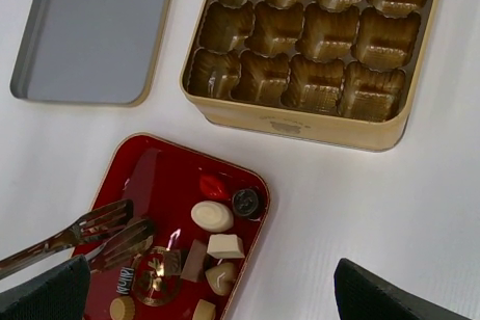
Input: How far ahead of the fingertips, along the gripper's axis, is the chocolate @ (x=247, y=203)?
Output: 150 mm
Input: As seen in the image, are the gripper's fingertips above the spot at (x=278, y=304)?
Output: yes
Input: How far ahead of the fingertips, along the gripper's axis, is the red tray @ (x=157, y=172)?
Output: 206 mm
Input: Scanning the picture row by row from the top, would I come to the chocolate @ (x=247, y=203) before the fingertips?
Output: yes
